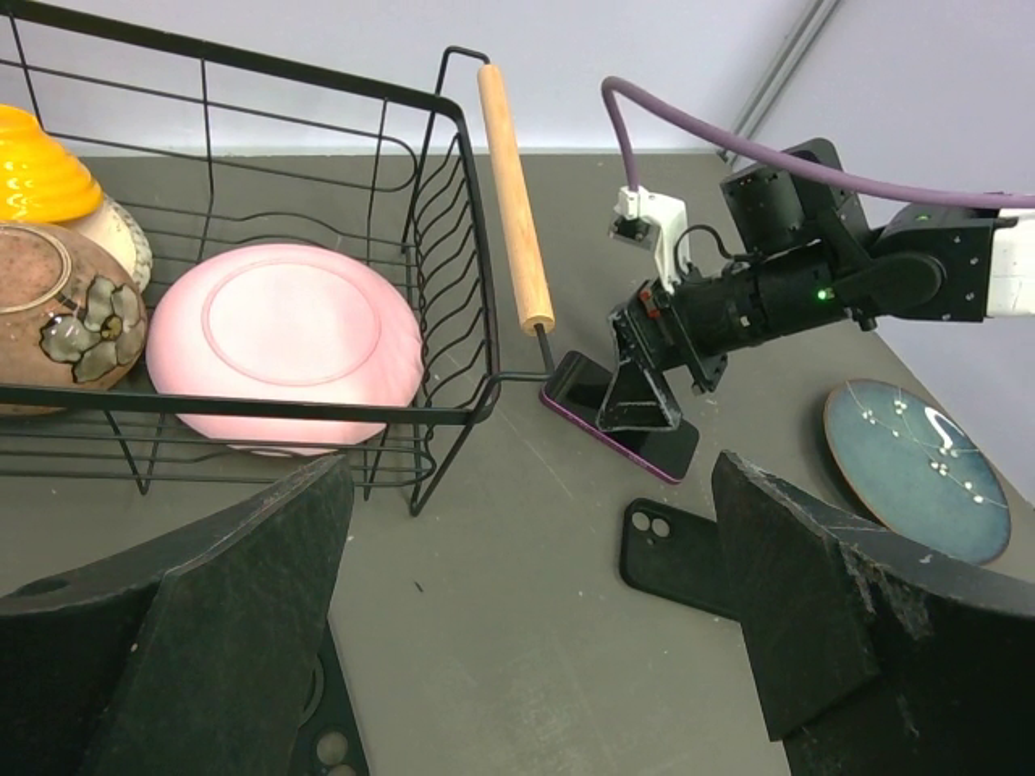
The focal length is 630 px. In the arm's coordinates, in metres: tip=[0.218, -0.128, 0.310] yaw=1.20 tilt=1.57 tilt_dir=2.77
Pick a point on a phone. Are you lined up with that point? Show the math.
Phone: pixel (573, 392)
Going straight down, the gripper lands at: (377, 734)
Gap right in the picture ≈ 0.126 m
Gap up in the picture ≈ 0.281 m
Picture right, in the arm's axes = (cos(yaw), sin(yaw)) = (cos(1.20), sin(1.20)) = (0.362, 0.932)
Picture up, in the arm's axes = (-sin(yaw), cos(yaw)) = (-0.932, 0.362)
Move = gap right × picture right + gap up × picture up = 0.126 × (0.362, 0.932) + 0.281 × (-0.932, 0.362) = (-0.216, 0.219) m
Goal = tip + move = (0.218, -0.128) + (-0.216, 0.219) = (0.002, 0.091) m
Length of the move = √((-0.216)² + 0.219²) = 0.308 m
Lined up (within 0.02 m)? 0.308 ≥ 0.02, so no
